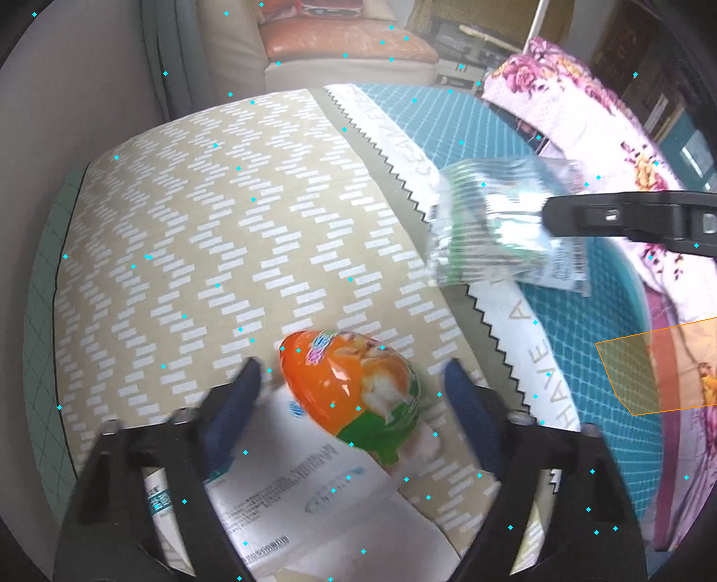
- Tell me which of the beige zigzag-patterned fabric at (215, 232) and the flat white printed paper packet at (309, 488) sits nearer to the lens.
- the flat white printed paper packet
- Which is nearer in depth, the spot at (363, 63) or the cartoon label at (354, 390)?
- the cartoon label at (354, 390)
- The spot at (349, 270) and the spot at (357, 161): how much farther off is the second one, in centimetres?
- 4 centimetres
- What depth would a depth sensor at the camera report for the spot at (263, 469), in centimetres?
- 9 centimetres
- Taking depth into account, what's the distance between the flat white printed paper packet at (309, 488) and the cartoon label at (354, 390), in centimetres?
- 5 centimetres
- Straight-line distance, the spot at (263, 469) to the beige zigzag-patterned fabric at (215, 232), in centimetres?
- 14 centimetres
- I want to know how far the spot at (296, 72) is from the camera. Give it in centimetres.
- 67 centimetres
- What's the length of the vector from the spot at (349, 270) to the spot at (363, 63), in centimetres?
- 92 centimetres
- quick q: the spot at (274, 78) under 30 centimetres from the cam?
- no
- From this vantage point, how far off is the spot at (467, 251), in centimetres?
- 13 centimetres
